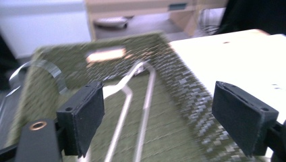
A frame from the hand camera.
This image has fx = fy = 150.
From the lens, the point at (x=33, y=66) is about 241 millimetres away.
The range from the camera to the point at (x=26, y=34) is 1168 millimetres.
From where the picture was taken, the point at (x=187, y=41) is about 587 millimetres away.
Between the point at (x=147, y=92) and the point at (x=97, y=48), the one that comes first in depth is the point at (x=97, y=48).
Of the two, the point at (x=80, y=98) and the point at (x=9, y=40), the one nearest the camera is the point at (x=80, y=98).
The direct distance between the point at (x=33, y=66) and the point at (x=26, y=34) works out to 1247 millimetres.
